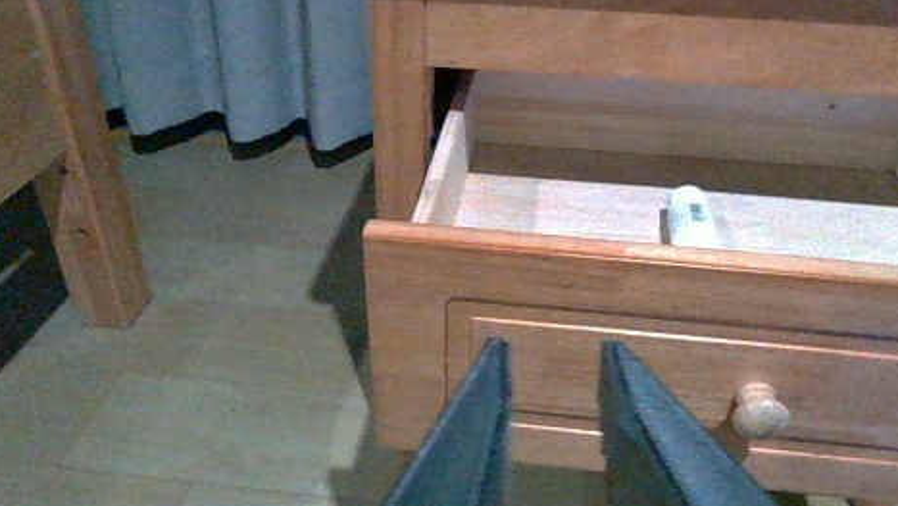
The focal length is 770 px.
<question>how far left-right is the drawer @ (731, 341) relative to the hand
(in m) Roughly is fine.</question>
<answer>0.10 metres to the right</answer>
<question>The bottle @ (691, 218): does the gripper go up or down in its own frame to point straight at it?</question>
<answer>Down</answer>
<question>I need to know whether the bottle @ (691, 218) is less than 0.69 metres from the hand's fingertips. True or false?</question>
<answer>True</answer>
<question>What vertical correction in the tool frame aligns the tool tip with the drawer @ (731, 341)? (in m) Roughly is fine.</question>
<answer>0.15 metres down</answer>
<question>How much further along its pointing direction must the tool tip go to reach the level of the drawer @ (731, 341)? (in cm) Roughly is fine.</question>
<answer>About 19 centimetres</answer>
